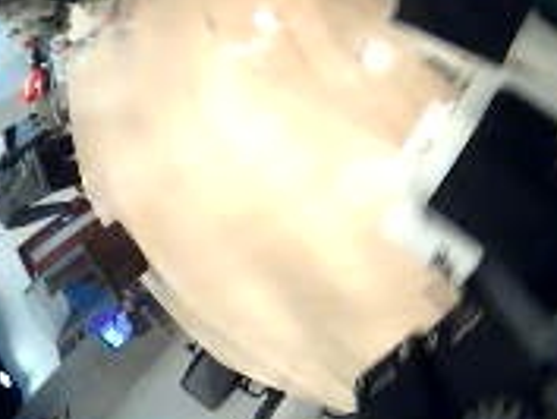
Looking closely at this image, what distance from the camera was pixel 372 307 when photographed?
0.121 metres

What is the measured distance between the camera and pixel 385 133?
6.9cm

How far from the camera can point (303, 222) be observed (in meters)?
0.115

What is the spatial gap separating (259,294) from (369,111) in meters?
0.169

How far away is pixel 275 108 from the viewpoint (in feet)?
0.297

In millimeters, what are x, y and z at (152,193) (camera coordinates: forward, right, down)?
(228, -124, -13)

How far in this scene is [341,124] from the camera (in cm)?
7.7

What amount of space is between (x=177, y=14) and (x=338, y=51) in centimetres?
9.5

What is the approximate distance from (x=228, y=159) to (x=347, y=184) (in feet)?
0.219

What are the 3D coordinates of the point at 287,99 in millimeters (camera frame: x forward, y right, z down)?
(85, 2, -41)

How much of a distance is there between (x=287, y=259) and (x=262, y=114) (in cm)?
8.3

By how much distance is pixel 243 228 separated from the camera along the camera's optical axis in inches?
5.97

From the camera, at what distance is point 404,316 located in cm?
11.1

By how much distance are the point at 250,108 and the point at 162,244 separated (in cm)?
26.0

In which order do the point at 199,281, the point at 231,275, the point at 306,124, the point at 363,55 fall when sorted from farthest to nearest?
1. the point at 199,281
2. the point at 231,275
3. the point at 306,124
4. the point at 363,55

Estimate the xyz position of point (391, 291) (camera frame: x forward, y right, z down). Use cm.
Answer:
(10.6, 5.3, 4.2)

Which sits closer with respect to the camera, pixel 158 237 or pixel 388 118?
pixel 388 118

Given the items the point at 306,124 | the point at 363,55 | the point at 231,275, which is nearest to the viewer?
the point at 363,55

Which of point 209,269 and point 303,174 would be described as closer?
point 303,174

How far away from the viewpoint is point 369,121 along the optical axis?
0.070 m

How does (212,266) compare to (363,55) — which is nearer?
(363,55)

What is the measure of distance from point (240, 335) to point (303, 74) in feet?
1.125

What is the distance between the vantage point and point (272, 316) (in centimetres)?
20.9
